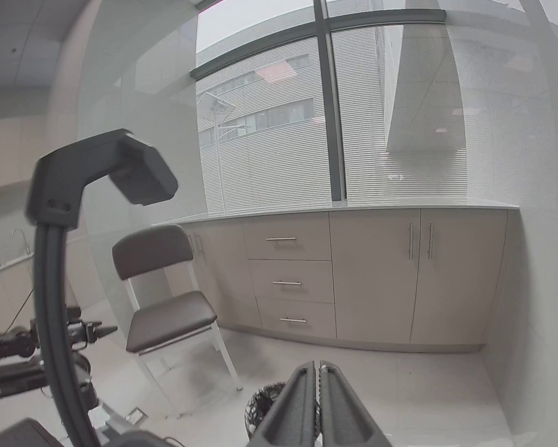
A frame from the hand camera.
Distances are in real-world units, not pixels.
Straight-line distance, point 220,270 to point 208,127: 125.7cm.
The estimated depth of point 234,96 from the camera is 158.5cm.
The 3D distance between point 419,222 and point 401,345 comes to 66.2cm.
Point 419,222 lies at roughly 70.9cm from the camera.
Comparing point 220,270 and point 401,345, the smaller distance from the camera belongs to point 401,345.
